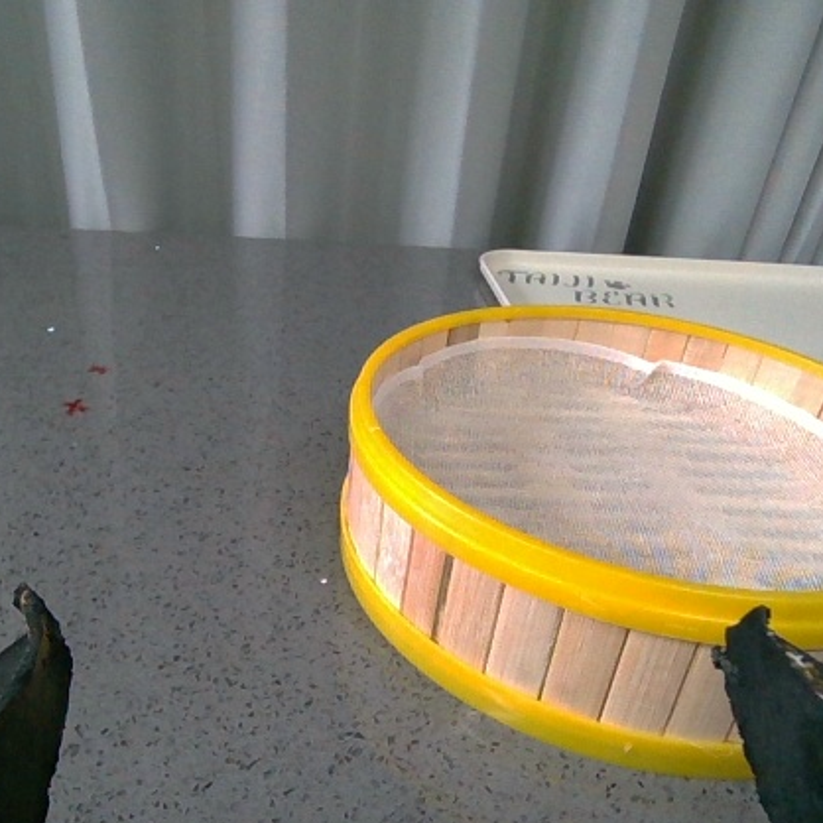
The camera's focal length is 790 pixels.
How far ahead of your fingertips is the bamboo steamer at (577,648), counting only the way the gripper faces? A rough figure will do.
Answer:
4 inches.
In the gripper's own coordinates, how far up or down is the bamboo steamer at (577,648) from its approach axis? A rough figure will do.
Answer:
3 inches down.
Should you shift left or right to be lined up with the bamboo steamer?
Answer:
Right.
